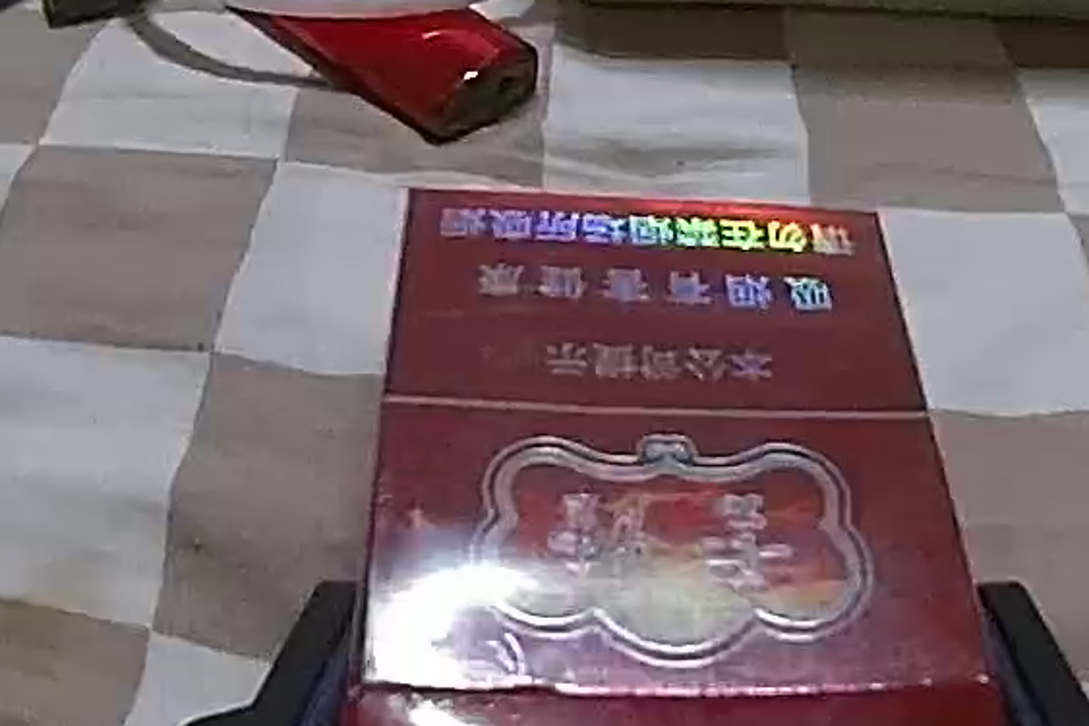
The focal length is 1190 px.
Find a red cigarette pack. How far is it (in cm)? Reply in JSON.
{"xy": [676, 715], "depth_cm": 9.3}
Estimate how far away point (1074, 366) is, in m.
0.152
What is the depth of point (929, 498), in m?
0.111
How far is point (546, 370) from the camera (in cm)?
11.7
